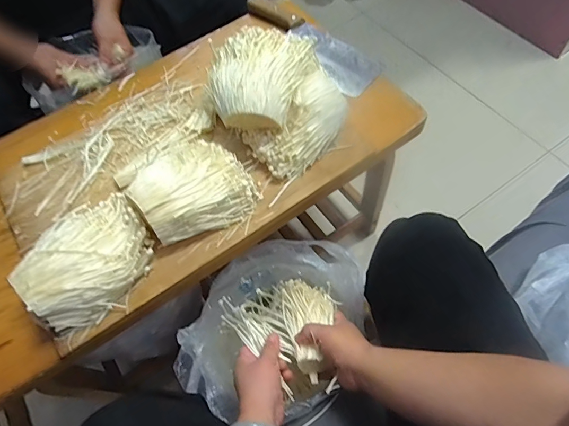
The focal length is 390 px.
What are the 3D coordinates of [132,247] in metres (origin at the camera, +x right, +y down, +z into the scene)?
(-0.182, 0.041, 0.470)

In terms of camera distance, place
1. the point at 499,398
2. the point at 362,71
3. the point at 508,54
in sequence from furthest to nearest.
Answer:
the point at 508,54 → the point at 362,71 → the point at 499,398

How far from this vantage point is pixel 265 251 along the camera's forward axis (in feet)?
2.37

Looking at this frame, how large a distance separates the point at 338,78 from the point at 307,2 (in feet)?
3.62

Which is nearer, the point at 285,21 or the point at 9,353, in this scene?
the point at 9,353

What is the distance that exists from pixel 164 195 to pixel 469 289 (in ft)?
1.21

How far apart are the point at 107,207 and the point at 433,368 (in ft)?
1.38

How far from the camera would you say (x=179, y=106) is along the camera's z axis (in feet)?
2.05

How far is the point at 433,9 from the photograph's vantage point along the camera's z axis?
1491 mm

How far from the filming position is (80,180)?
0.58m

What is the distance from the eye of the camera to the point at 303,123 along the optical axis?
0.52 m

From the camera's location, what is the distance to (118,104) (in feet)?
2.21

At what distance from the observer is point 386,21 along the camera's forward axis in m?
1.49

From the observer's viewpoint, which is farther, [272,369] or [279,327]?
[279,327]

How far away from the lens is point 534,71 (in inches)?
51.60

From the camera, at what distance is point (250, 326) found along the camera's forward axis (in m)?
0.53

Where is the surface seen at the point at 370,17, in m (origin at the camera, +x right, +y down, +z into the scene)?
(0.332, -0.756, 1.493)

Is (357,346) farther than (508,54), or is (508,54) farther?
(508,54)

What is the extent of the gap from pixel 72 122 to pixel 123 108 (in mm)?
96

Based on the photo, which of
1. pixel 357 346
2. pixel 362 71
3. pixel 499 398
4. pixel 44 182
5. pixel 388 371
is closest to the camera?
pixel 499 398

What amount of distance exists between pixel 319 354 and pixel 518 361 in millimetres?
229

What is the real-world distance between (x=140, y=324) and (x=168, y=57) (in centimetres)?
49.3

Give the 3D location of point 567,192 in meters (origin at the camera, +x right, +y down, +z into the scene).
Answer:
(0.499, -0.037, 0.674)
